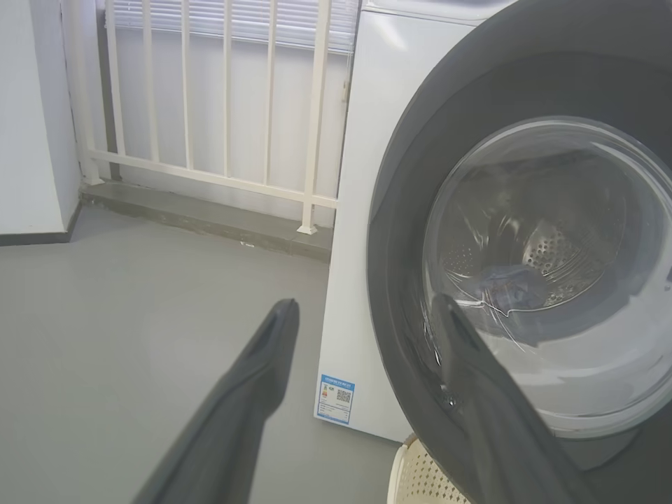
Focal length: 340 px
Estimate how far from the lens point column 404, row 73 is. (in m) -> 0.447 metres from the camera.
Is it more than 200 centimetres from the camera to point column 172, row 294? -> Nope.
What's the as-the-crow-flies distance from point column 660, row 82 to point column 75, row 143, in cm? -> That's roughly 184.0 centimetres.
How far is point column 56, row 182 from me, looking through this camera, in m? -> The depth is 1.279 metres.
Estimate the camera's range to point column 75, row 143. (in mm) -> Looks like 1487 millimetres.
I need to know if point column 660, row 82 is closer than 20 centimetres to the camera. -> Nope.
